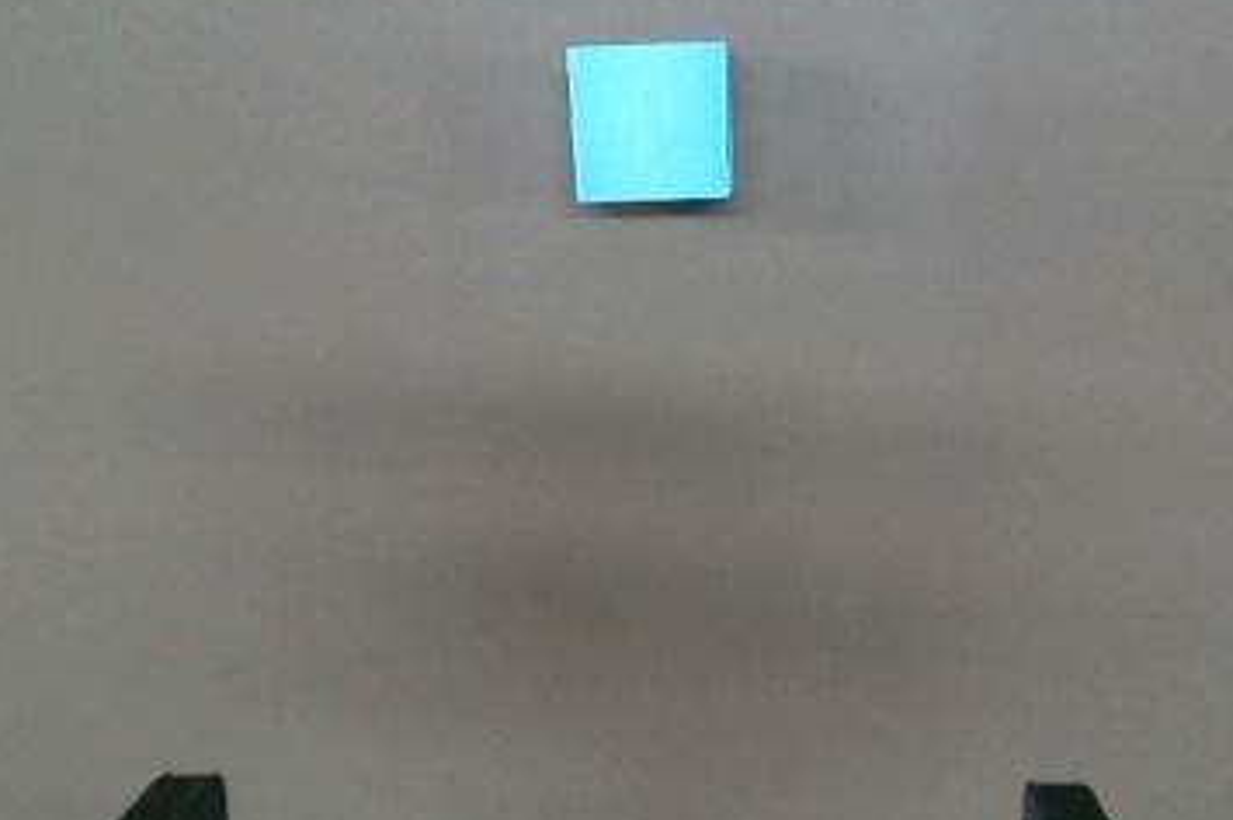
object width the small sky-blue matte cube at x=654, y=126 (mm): 63
